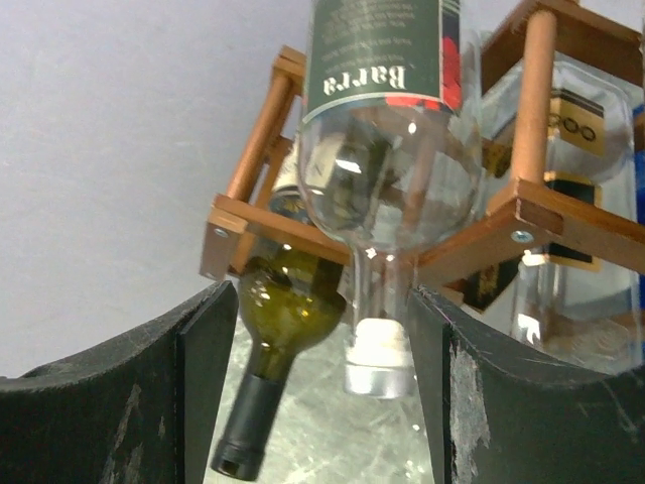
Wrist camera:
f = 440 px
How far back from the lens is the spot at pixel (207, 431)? Along the camera's viewing axis, the spot at pixel (207, 431) is 0.120 meters out.
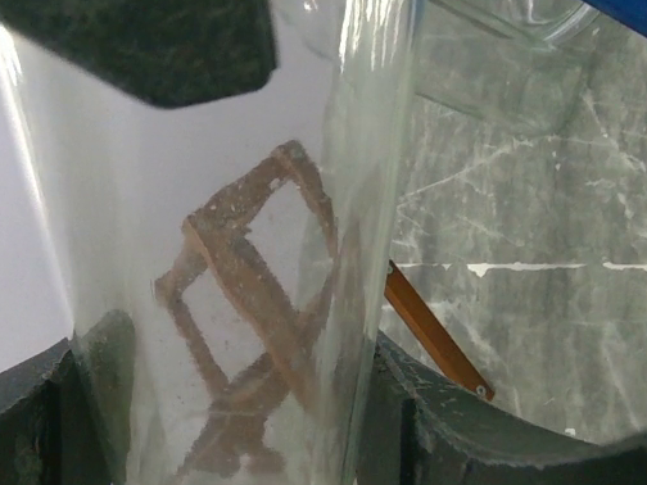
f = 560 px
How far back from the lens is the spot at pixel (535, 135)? Along the camera's viewing axis, the spot at pixel (535, 135) is 0.422 meters out.
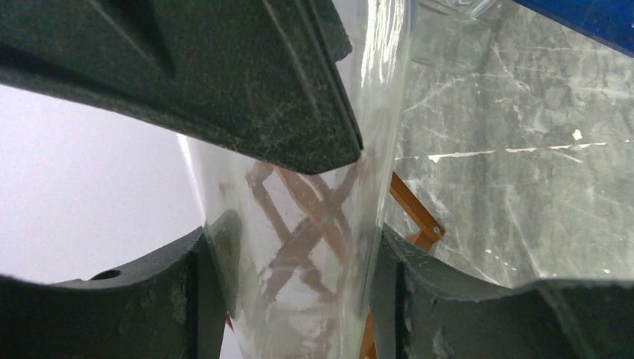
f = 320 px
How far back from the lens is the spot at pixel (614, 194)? Along the camera's viewing axis, the spot at pixel (614, 194) is 0.230 meters out.
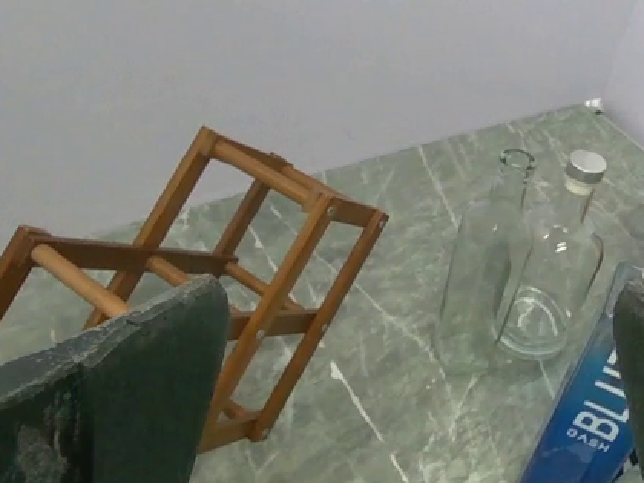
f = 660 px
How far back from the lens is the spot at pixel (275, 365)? Along the camera's viewing axis, the spot at pixel (275, 365) is 0.671 meters out.
